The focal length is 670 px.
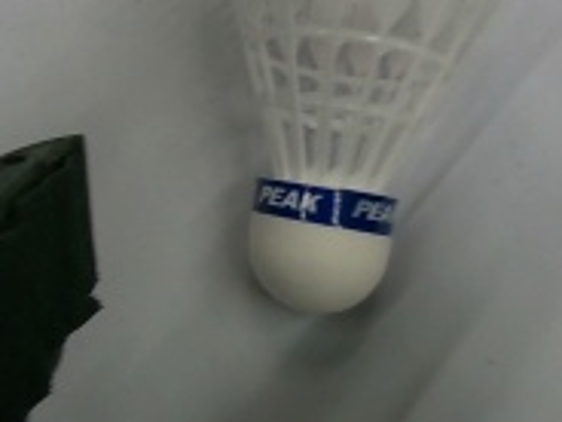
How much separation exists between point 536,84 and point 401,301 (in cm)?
5.7

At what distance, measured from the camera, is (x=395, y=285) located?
0.13m

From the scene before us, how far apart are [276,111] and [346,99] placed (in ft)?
0.04

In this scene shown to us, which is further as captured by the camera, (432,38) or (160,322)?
(160,322)

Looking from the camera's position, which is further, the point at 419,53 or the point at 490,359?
the point at 490,359

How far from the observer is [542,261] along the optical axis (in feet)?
0.44

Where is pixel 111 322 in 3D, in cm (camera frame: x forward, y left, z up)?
(12.8, 3.2, -2.1)

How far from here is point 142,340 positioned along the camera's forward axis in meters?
0.13

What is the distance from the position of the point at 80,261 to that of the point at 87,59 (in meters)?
0.06

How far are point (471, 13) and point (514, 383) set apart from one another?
0.07 m

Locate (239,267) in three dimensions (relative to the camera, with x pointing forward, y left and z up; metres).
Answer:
(0.131, 0.008, -0.011)

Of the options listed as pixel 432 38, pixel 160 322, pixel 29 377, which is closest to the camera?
pixel 29 377

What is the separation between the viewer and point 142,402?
4.91 inches

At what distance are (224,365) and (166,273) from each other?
0.067 ft

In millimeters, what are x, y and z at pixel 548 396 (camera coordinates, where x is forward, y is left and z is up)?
(128, -51, -35)

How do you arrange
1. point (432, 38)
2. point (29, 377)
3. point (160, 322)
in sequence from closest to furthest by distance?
point (29, 377) → point (432, 38) → point (160, 322)

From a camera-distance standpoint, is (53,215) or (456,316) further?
(456,316)

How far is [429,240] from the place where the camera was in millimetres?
133

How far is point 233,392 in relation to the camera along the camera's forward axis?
0.13m

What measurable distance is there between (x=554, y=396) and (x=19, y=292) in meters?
0.10

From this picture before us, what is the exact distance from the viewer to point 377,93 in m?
0.11

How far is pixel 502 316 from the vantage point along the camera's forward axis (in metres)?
0.13

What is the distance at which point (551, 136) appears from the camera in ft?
0.46
